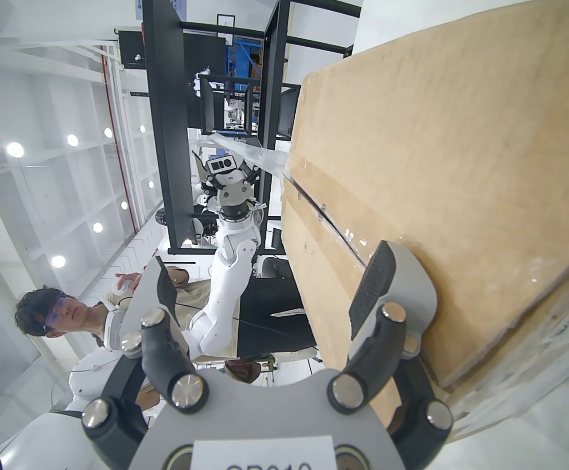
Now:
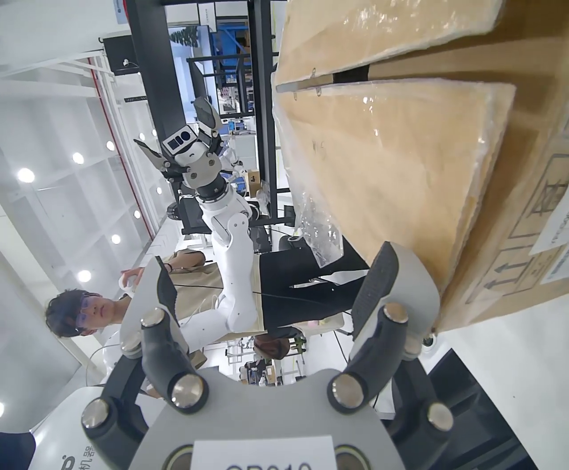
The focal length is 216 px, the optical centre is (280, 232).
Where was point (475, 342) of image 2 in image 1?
hidden
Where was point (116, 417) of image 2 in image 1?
on the gripper
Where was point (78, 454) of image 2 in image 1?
out of view
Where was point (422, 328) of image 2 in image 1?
on the gripper
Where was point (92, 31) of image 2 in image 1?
[109, 20]
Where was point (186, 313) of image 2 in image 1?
hidden
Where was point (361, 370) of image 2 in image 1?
on the gripper
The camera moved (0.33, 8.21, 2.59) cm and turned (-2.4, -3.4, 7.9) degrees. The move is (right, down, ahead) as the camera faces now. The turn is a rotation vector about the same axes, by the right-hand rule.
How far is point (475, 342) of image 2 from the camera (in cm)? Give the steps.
Match in image 1: hidden, so can't triangulate
Estimated depth ~ 24.0 cm
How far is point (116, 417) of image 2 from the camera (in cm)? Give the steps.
Match in image 1: it moves with the camera, so can't triangulate
Estimated depth ~ 5.7 cm
